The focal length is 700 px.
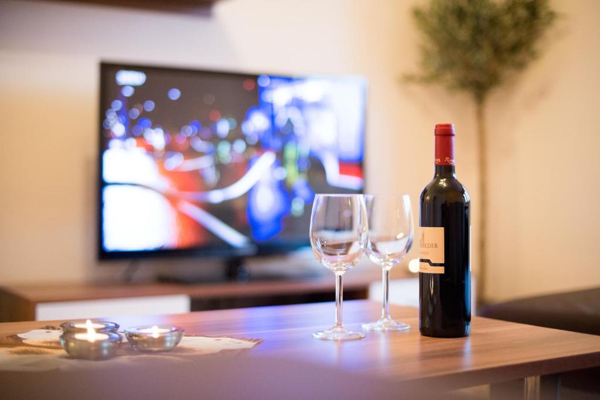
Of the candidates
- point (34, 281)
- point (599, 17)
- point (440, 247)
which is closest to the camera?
point (440, 247)

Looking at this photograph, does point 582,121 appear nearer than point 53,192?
No

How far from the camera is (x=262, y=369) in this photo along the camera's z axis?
44 centimetres

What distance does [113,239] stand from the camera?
3.09 metres

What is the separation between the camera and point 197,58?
3.52 metres

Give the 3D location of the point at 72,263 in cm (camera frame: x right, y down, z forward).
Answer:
(-105, 29, 323)

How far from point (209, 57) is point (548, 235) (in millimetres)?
2157

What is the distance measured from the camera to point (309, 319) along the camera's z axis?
1.32m

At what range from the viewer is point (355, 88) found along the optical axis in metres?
3.70

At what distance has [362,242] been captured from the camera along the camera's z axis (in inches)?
44.3

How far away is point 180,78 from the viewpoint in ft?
10.5

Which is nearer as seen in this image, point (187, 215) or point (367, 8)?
point (187, 215)

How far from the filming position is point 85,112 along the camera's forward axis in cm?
323

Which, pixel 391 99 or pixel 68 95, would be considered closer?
pixel 68 95

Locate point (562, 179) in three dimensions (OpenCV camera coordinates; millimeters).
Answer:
(1478, -115, 3953)

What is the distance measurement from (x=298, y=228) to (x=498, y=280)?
1526 millimetres

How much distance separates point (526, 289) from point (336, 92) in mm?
1678

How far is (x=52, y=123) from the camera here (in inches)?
124

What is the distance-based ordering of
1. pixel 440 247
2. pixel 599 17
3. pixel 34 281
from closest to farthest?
pixel 440 247, pixel 34 281, pixel 599 17

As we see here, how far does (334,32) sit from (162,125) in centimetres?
128

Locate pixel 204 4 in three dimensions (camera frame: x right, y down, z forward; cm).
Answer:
(-46, -95, 341)

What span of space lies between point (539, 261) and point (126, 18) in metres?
2.65

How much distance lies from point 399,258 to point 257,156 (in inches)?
87.4
